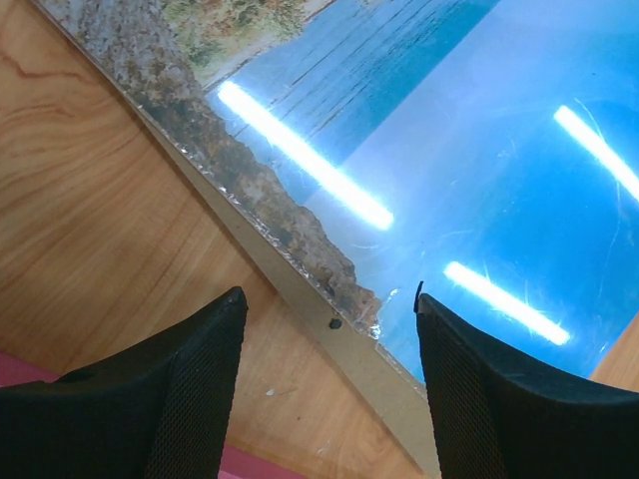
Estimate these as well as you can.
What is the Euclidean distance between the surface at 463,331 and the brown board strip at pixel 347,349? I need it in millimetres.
About 85 millimetres

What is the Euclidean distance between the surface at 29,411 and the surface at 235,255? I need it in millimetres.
About 115 millimetres

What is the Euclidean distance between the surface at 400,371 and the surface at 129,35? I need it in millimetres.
About 167 millimetres

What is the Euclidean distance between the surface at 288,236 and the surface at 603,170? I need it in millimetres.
About 174 millimetres

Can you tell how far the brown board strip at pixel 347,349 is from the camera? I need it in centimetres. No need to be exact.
About 18 centimetres

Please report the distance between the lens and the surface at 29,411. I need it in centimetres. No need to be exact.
About 5 centimetres

